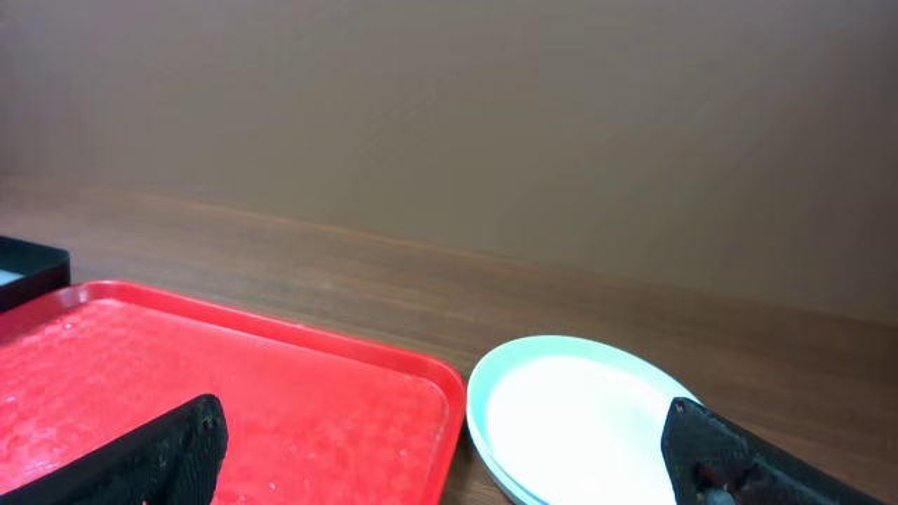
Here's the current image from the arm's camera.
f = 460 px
Give me the range from the camera to the wet aqua plate near [568, 400]. In inches, please. No need to be exact.
15
From the fingertips, how far forward (along the gripper axis) is the red tray near [117, 348] in inches? No need to be exact.
10
